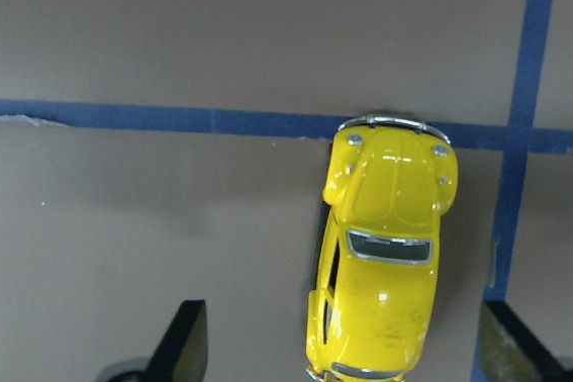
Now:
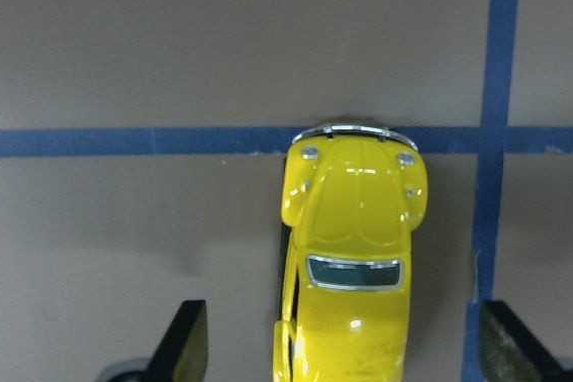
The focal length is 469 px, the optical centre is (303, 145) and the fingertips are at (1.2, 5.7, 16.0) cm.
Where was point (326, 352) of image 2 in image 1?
[360, 315]
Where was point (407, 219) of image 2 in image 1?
[438, 205]
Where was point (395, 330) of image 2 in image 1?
[422, 300]
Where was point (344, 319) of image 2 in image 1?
[378, 287]
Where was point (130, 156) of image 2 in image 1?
[191, 133]
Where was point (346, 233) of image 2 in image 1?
[383, 213]
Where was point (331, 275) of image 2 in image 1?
[369, 248]
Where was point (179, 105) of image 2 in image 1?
[238, 90]
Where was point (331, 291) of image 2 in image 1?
[368, 262]
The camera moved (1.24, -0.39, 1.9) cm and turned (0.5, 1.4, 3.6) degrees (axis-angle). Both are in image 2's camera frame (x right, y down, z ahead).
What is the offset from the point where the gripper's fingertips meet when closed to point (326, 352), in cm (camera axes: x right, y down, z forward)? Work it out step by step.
Match in image 1: (360, 315)
Lens distortion: small
With the camera's turn undone = (360, 315) rotated by (-0.5, -1.4, -3.6) degrees = (359, 316)
Disparity in y = 316 − 352 = -36 px
Pixels from centre = 316 − 145 = 171 px
Depth = (focal length × move down − pixels from centre × move ahead) / disparity = (469 × (-0.39) − 171 × 1.9) / (-36) = (-182.91 − 324.9) / (-36) = -507.81 / (-36) = 14.1 cm
Right of the camera = (x − centre x) × depth / focal length = (326 − 303) × 14.1 / 469 = 0.7 cm
Down from the camera = (y − centre y) × depth / focal length = (352 − 145) × 14.1 / 469 = 6.2 cm
Offset = (right, down, depth) − fingertips = (0.7, 6.2, 14.1) − (1.2, 5.7, 16.0) = (-0.5, 0.5, -1.9) cm
Would closing now pinch that exact spot? yes
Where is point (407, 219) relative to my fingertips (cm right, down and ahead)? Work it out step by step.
Match in image 1: (438, 205)
Lens distortion: small
With the camera's turn undone = (438, 205) rotated by (-0.5, -1.4, -3.6) degrees = (429, 201)
Disparity in x = 429 − 407 = 22 px
Pixels from centre = 429 − 303 = 126 px
Depth = (focal length × move right − pixels from centre × move ahead) / disparity = (469 × 1.24 − 126 × 1.9) / 22 = (581.56 − 239.4) / 22 = 342.16 / 22 = 15.6 cm
Right of the camera = (x − centre x) × depth / focal length = (407 − 303) × 15.6 / 469 = 3.5 cm
Down from the camera = (y − centre y) × depth / focal length = (219 − 145) × 15.6 / 469 = 2.5 cm
Offset = (right, down, depth) − fingertips = (3.5, 2.5, 15.6) − (1.2, 5.7, 16.0) = (2.3, -3.2, -0.4) cm
Would closing now pinch that exact spot? no
